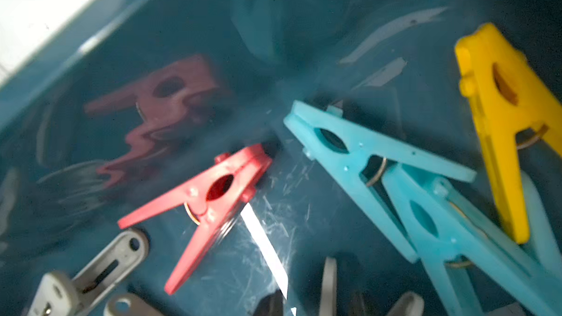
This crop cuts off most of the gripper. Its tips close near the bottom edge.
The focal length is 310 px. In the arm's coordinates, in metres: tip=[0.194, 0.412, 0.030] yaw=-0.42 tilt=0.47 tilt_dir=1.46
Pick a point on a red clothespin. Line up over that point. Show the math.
Red clothespin: at (211, 204)
Going straight down, the gripper lands at: (323, 304)
Gap right in the picture ≈ -0.035 m
Gap up in the picture ≈ 0.028 m
Picture right, in the arm's axes = (cos(yaw), sin(yaw)) = (cos(-0.42), sin(-0.42)) = (0.913, -0.408)
Picture up, in the arm's axes = (-sin(yaw), cos(yaw)) = (0.408, 0.913)
Move = gap right · picture right + gap up · picture up = -0.035 · (0.913, -0.408) + 0.028 · (0.408, 0.913) = (-0.021, 0.040) m
Target = tip + move = (0.194, 0.412) + (-0.021, 0.040) = (0.173, 0.452) m
Length of the move = √((-0.021)² + 0.040²) = 0.045 m
Lined up before moving (within 0.02 m)? 0.045 ≥ 0.02, so no
